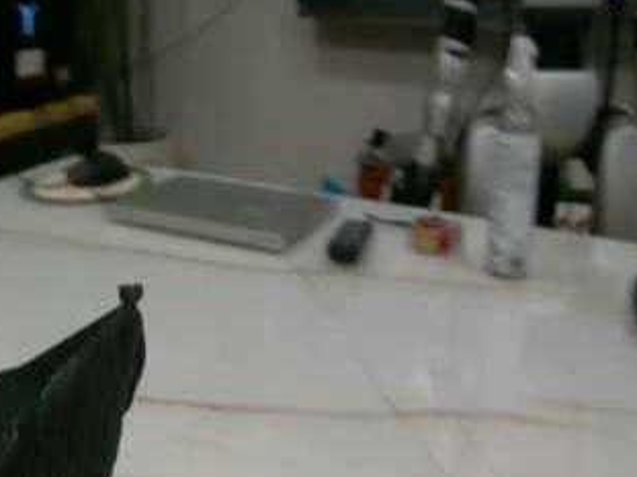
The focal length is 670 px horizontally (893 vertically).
Along the camera's viewing axis, the surface at (599, 453) is fifty-two centimetres out.
The surface at (257, 154) lies at a distance from the surface at (191, 404) of about two hundred fifty-five centimetres.
Of the surface at (513, 475) and the surface at (179, 400), the more remote from the camera is the surface at (179, 400).
The camera is separated from the surface at (191, 404) by fifty-nine centimetres.
From the lens, the surface at (257, 154) is about three hundred eleven centimetres away.
